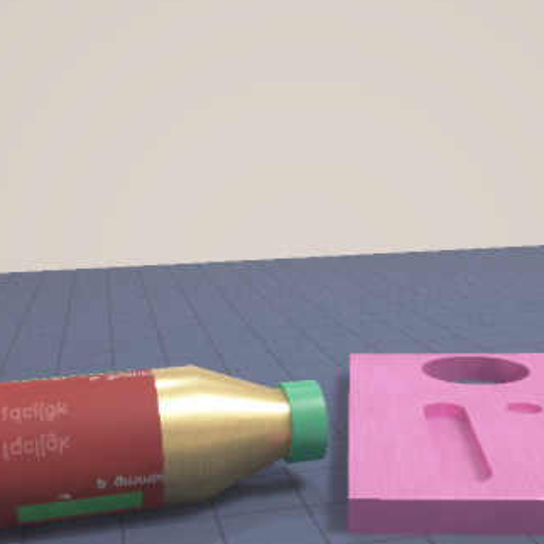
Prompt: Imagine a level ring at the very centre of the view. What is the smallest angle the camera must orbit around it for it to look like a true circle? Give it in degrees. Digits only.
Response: 81

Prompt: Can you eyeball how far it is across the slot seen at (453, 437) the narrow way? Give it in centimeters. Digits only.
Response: 2

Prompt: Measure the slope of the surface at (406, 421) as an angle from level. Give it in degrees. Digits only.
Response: 0

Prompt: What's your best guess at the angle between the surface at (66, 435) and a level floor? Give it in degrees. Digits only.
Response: 61

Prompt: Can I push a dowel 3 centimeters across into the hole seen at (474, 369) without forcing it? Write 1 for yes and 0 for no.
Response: 1

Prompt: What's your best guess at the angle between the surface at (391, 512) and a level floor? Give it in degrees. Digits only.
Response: 90

